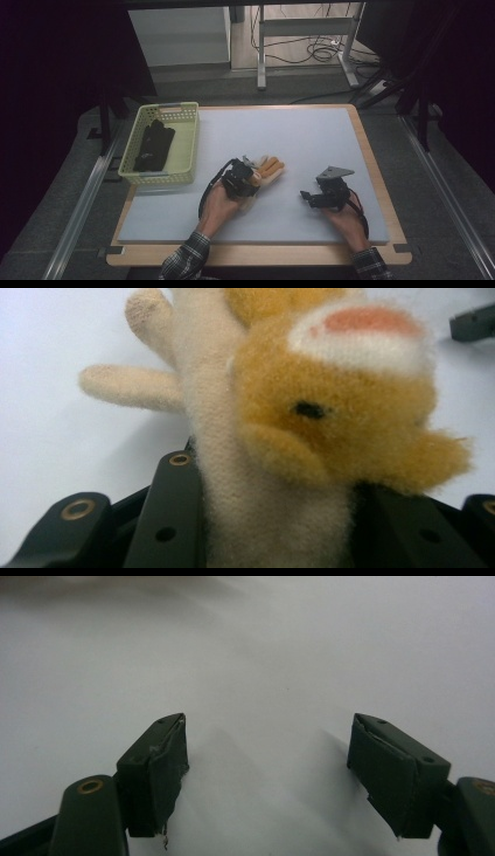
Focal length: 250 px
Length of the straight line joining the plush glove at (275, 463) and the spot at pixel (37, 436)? 15.9 centimetres
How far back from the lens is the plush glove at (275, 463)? 6.5 centimetres
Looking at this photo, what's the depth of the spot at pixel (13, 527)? 13.7 centimetres
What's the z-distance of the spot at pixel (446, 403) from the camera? 16.2 centimetres
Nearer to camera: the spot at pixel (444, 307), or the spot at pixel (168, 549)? The spot at pixel (168, 549)
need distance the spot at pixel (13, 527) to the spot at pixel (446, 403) 26.6 centimetres
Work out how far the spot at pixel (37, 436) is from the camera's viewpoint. 15.2 centimetres
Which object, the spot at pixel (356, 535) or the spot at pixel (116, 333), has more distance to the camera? The spot at pixel (116, 333)
